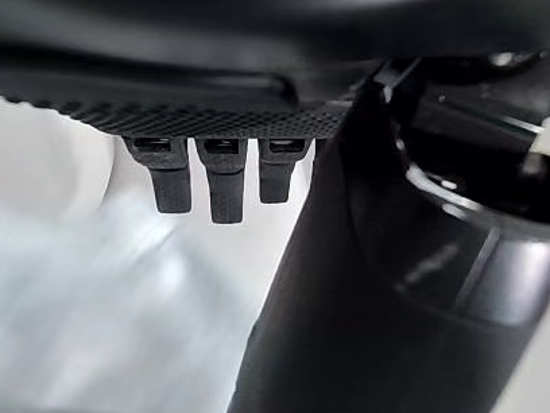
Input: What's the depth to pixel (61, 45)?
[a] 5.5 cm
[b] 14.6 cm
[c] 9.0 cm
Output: [a]
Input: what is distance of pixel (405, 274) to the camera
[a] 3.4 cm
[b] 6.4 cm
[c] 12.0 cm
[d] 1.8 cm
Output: [b]
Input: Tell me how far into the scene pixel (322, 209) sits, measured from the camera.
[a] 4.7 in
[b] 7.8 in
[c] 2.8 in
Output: [c]
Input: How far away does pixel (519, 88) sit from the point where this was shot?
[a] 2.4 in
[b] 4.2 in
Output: [a]
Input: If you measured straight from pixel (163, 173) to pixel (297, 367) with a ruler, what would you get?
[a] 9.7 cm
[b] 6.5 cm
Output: [a]
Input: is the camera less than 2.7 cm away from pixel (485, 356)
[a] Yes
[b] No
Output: [b]
